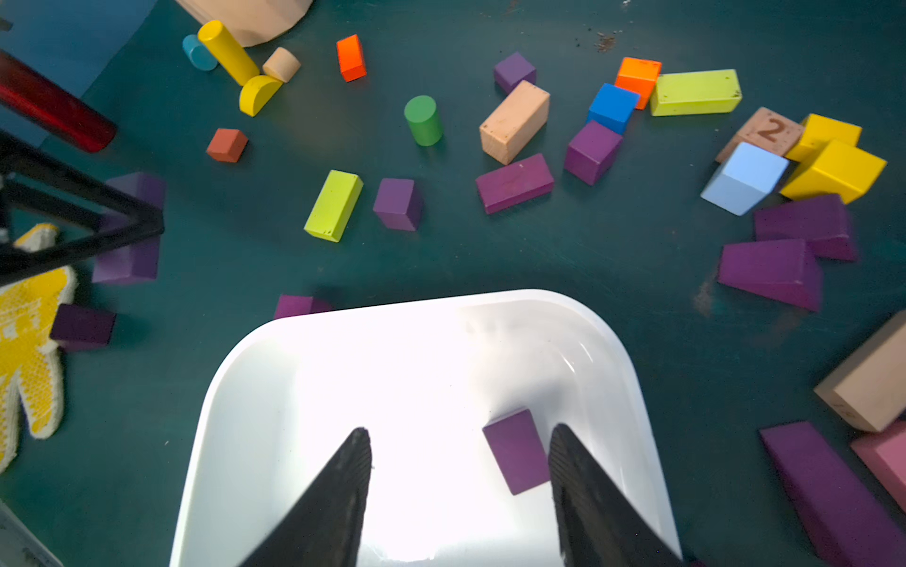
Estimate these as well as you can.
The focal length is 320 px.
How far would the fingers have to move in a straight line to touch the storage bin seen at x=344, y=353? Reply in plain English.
The straight-line distance between the gripper tips and the storage bin seen at x=344, y=353 is 175 millimeters.
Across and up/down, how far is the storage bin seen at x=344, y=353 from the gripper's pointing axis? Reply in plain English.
In the gripper frame, pointing the fingers straight at the storage bin seen at x=344, y=353 calls for a shift of 86 millimeters to the left and 77 millimeters down.
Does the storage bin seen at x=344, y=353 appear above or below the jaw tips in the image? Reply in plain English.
In the image, the storage bin seen at x=344, y=353 is above the jaw tips.
